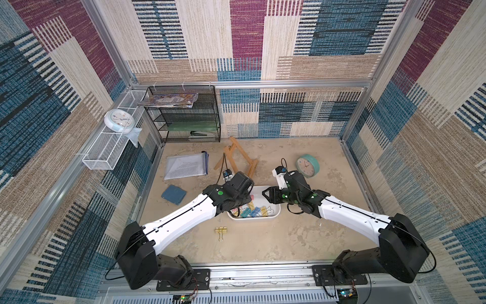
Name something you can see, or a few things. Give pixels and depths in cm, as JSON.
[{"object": "blue square cloth pad", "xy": [175, 194], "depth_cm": 98.0}, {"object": "magazine on shelf top", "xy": [166, 100], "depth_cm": 89.1}, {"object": "clear zip document pouch", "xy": [196, 164], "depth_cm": 108.9}, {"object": "green folder on shelf", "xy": [202, 126], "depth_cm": 98.5}, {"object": "black wire mesh shelf", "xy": [196, 123], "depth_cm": 115.1}]
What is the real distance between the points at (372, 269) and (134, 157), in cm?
107.5
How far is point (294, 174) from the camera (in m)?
0.677
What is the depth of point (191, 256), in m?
0.810
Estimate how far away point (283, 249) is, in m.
0.821
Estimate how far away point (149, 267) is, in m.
0.413
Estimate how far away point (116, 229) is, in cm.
83.8
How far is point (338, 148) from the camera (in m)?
1.195
